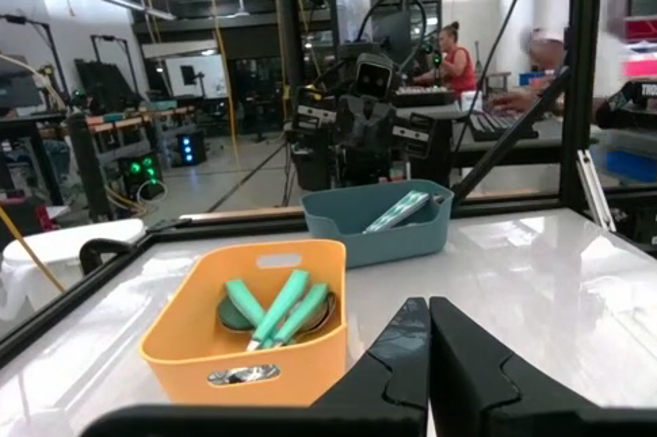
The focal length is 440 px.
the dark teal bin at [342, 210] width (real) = 0.190 m
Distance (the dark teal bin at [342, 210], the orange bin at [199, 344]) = 0.354 m
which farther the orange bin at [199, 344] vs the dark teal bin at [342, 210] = the dark teal bin
